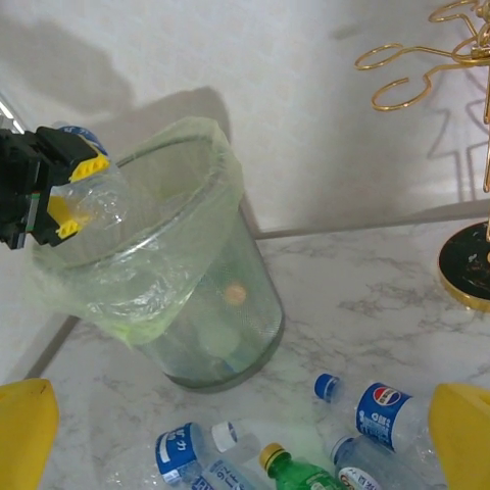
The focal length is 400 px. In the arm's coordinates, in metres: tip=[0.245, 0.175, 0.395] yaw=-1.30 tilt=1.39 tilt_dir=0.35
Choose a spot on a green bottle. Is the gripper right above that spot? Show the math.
Green bottle: pixel (294, 475)
Where the gripper would land: below the picture
Error right in the picture ~ -0.087 m
Error up in the picture ~ 0.131 m
Picture right, in the arm's axes = (cos(yaw), sin(yaw)) = (cos(-1.30), sin(-1.30)) = (0.267, -0.964)
Picture up, in the arm's axes = (-sin(yaw), cos(yaw)) = (0.964, 0.267)
Move = error right * picture right + error up * picture up = -0.087 * (0.267, -0.964) + 0.131 * (0.964, 0.267) = (0.103, 0.119) m
New position = tip + move = (0.245, 0.175) + (0.103, 0.119) = (0.348, 0.294) m
Length of the move = sqrt(0.103**2 + 0.119**2) = 0.157 m
Lined up (within 0.02 m)? 0.157 >= 0.02, so no
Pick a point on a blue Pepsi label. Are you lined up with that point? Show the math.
Blue Pepsi label: pixel (380, 403)
Where the gripper would land: below the picture
Error right in the picture ~ 0.012 m
Error up in the picture ~ 0.180 m
Picture right, in the arm's axes = (cos(yaw), sin(yaw)) = (cos(-1.30), sin(-1.30)) = (0.267, -0.964)
Picture up, in the arm's axes = (-sin(yaw), cos(yaw)) = (0.964, 0.267)
Move = error right * picture right + error up * picture up = 0.012 * (0.267, -0.964) + 0.180 * (0.964, 0.267) = (0.177, 0.036) m
New position = tip + move = (0.245, 0.175) + (0.177, 0.036) = (0.422, 0.211) m
Length of the move = sqrt(0.177**2 + 0.036**2) = 0.181 m
Lined up (within 0.02 m)? 0.181 >= 0.02, so no
